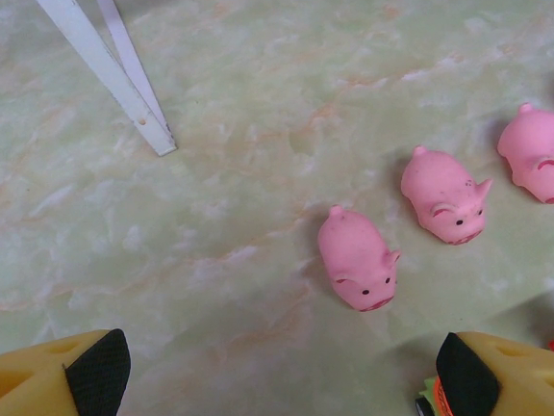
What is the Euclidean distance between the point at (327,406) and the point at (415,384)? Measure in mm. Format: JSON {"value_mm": 41}
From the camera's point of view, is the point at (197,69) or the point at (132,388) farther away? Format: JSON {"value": "point at (197,69)"}
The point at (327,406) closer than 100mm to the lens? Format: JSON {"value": false}
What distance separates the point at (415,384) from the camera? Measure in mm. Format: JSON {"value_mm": 167}
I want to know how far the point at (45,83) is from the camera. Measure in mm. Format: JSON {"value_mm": 270}
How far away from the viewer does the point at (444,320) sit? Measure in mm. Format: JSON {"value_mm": 176}
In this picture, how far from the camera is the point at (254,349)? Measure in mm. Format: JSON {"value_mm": 181}
